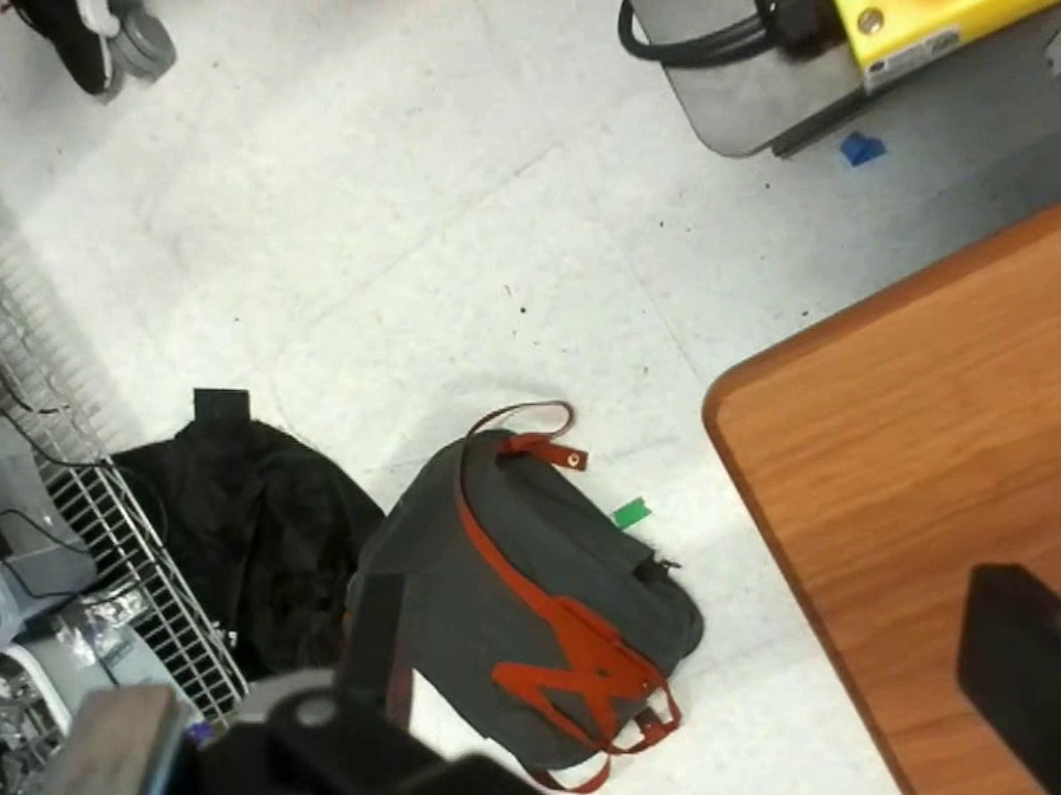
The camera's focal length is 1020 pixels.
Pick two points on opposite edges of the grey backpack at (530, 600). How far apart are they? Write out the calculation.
Real span: about 44.6 cm
Edges: (427, 463), (643, 749)
Apparent span = sqrt((643 - 427)^2 + (749 - 463)^2) = 358 px
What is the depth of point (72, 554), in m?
1.26
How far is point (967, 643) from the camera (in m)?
0.16
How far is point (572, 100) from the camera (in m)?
1.10
